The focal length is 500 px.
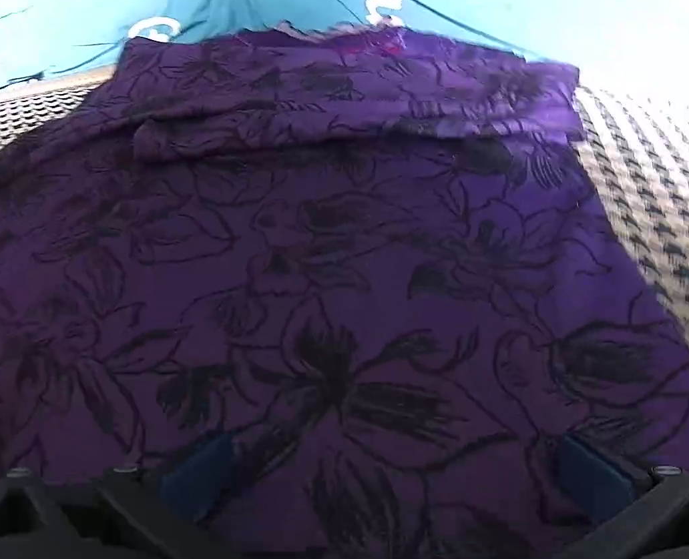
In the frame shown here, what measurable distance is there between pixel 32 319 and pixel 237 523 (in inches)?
5.75

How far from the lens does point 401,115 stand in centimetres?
32.5

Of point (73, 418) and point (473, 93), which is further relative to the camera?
point (473, 93)

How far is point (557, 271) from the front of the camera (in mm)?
213

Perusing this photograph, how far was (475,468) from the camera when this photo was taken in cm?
14.1

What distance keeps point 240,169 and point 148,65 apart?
205mm

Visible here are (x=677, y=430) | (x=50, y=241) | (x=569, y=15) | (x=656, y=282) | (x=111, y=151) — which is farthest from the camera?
(x=569, y=15)

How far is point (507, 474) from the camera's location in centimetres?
13.8

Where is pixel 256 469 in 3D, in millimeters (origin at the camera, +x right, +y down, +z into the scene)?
(-28, 58, 145)

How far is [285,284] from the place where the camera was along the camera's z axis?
0.708 feet

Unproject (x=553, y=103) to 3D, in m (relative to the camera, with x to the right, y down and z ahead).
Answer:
(0.139, -0.123, 0.304)

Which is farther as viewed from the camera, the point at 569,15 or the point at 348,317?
the point at 569,15

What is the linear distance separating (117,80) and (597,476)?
46.7 centimetres

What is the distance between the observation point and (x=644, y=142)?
35.0 cm

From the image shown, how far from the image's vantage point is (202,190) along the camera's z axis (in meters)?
0.290

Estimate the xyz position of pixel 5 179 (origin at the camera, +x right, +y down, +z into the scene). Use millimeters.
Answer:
(-278, -87, 332)

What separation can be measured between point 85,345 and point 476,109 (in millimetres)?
280

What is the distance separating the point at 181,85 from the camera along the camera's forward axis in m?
0.398

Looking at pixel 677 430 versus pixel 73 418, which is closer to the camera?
pixel 677 430

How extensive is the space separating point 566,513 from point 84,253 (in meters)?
0.250

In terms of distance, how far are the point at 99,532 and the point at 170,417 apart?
0.090m

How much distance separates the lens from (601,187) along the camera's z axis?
0.290 meters

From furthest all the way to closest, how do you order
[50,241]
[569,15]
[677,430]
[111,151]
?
[569,15] > [111,151] > [50,241] > [677,430]
